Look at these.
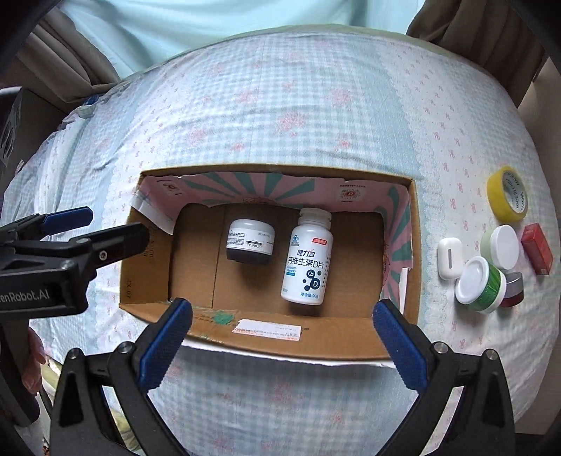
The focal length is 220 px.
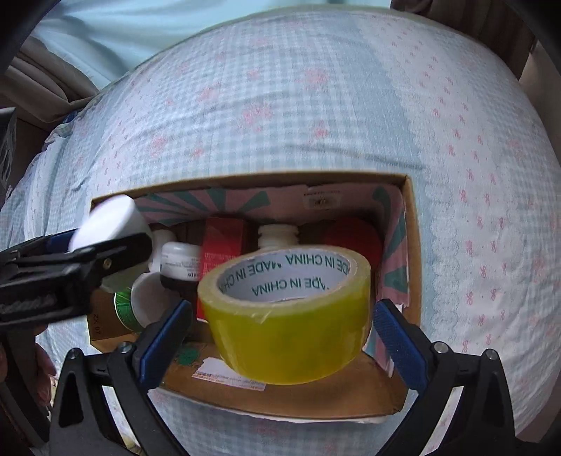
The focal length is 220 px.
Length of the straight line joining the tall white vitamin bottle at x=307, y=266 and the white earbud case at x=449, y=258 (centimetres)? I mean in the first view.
20.0 cm

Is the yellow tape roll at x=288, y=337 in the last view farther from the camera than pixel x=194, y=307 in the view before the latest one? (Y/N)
N

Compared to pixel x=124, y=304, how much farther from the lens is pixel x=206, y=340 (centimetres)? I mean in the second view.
3.8 cm

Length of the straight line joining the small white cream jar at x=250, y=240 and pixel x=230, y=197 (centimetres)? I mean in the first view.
7.0 cm

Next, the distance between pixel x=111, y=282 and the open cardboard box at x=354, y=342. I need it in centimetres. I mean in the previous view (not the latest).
42.2 cm

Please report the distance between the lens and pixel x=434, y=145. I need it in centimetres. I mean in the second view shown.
19.5 cm

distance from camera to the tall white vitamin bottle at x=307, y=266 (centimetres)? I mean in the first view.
22.1 cm

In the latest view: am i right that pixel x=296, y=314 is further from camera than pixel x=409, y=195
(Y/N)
N

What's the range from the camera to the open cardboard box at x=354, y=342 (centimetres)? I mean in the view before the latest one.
17.5 cm

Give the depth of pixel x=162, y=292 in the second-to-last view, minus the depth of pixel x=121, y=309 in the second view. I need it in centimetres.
8.4 cm

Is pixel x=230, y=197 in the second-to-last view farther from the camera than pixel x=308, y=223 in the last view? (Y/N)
Y

